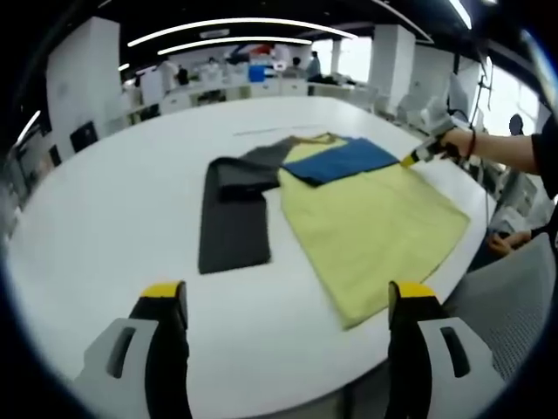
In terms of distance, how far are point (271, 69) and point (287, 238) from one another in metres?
5.704

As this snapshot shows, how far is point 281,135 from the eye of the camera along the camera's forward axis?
49.7cm

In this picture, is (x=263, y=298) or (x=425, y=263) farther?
(x=425, y=263)

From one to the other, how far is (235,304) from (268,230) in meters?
0.106

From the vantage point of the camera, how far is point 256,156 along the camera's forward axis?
386 mm

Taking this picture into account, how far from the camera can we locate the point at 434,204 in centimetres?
29.1

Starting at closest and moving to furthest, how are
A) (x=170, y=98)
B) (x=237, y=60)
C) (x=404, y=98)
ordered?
(x=170, y=98)
(x=404, y=98)
(x=237, y=60)

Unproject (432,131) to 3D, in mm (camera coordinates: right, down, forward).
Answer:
(309, -158, 276)

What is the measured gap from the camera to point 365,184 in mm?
329

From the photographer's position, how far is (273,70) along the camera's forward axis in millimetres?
4179

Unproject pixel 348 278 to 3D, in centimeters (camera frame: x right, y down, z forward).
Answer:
(6.9, 8.0, 18.9)

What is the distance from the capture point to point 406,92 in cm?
299.3

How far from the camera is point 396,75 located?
271.7 centimetres

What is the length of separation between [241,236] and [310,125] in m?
0.487

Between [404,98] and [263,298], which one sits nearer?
[263,298]

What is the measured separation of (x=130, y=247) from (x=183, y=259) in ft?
0.369

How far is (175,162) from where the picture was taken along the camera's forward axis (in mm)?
388
